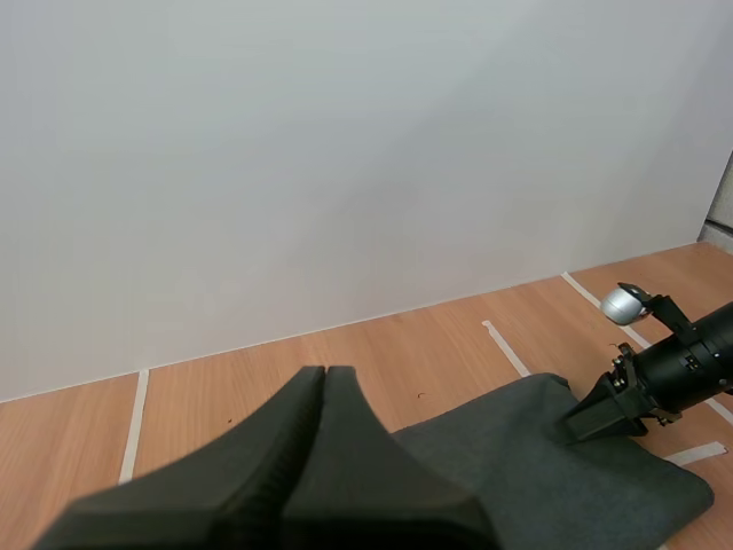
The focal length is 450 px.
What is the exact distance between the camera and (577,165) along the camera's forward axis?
0.58 metres

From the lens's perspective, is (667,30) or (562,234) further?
(562,234)

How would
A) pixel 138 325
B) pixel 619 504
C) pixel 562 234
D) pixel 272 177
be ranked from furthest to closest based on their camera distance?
pixel 562 234, pixel 138 325, pixel 272 177, pixel 619 504

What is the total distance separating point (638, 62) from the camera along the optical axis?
0.52m

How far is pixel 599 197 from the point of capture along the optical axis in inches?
24.50

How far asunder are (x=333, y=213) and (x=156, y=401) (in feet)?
1.00

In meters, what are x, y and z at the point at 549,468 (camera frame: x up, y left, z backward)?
(-0.185, -0.164, -0.415)

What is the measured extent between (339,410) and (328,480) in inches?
1.18

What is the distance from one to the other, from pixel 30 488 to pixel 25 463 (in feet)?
0.12

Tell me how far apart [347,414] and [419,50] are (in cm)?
43.7

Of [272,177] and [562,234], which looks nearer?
[272,177]

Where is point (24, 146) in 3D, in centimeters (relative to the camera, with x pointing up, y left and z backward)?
(11.3, 31.3, -39.4)

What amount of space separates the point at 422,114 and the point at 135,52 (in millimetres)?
277

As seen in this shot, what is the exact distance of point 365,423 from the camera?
0.09 meters

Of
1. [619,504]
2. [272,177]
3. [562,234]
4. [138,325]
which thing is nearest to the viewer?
[619,504]

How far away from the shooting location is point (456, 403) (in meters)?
0.50

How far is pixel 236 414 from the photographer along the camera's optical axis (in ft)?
1.65

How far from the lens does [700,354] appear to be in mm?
349

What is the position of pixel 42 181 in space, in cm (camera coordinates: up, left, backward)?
(8.5, 31.2, -41.4)

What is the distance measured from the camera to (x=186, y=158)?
0.44 metres

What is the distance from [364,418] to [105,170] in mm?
441

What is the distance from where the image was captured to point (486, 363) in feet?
1.78

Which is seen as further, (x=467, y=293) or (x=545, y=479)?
(x=467, y=293)
